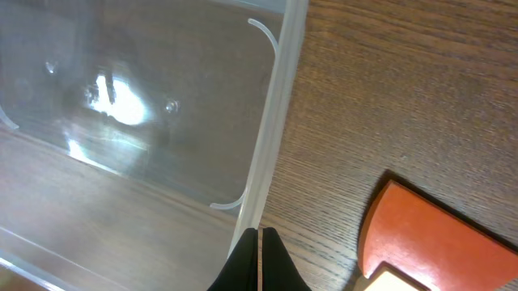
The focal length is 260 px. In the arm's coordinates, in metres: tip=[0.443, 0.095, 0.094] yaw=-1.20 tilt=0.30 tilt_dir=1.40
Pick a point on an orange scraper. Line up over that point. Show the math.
Orange scraper: at (438, 255)
Spot straight below the gripper: (294, 155)
Offset right in the picture ≈ 0.100 m
Offset up in the picture ≈ -0.059 m
Picture right, in the arm's axes = (cos(yaw), sin(yaw)) = (cos(-1.20), sin(-1.20)) = (0.362, -0.932)
Picture up, in the arm's axes = (-sin(yaw), cos(yaw)) = (0.932, 0.362)
Move = offset right * picture right + offset up * picture up = 0.100 * (0.362, -0.932) + (-0.059) * (0.932, 0.362) = (-0.019, -0.115) m
Goal = tip + move = (0.443, 0.095) + (-0.019, -0.115) = (0.424, -0.020) m
Distance to move = sqrt((-0.019)^2 + (-0.115)^2) = 0.117 m
Lined up already (within 0.02 m)? 0.117 >= 0.02, so no
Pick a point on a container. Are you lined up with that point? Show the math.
Container: at (146, 82)
Spot straight below the gripper: (294, 155)
Offset right in the picture ≈ -0.118 m
Offset up in the picture ≈ 0.050 m
Picture right, in the arm's axes = (cos(yaw), sin(yaw)) = (cos(-1.20), sin(-1.20)) = (0.362, -0.932)
Picture up, in the arm's axes = (-sin(yaw), cos(yaw)) = (0.932, 0.362)
Move = offset right * picture right + offset up * picture up = -0.118 * (0.362, -0.932) + 0.050 * (0.932, 0.362) = (0.004, 0.128) m
Goal = tip + move = (0.443, 0.095) + (0.004, 0.128) = (0.447, 0.223) m
Distance to move = sqrt(0.004^2 + 0.128^2) = 0.128 m
Lined up (within 0.02 m)? 0.128 >= 0.02, so no
